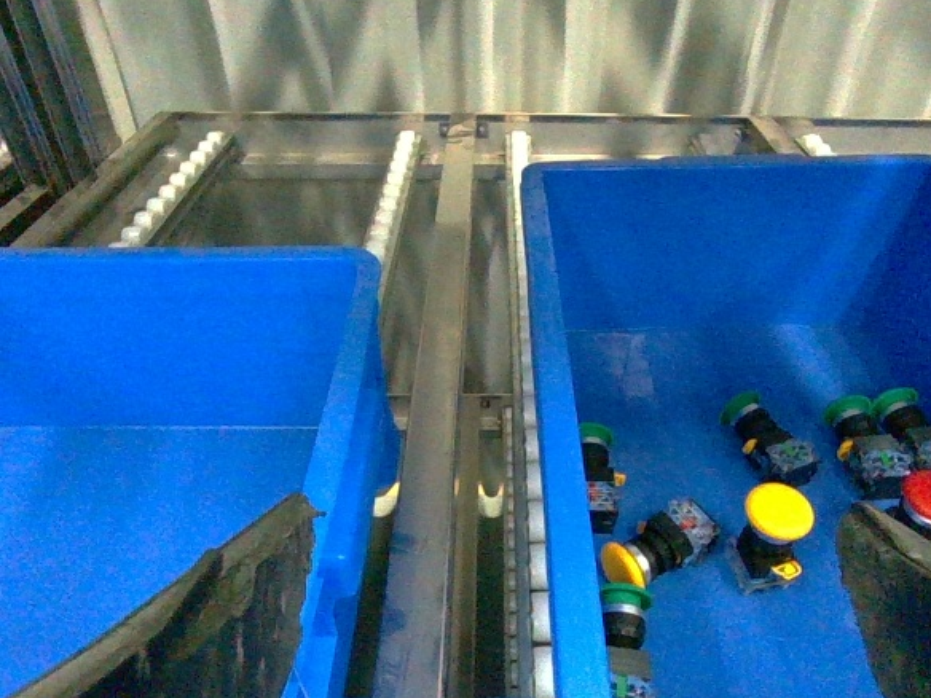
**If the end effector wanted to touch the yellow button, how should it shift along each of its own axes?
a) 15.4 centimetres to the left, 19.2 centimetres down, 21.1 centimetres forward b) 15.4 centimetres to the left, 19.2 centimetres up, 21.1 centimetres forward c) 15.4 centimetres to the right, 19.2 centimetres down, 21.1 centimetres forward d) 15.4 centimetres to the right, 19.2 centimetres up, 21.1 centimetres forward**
c

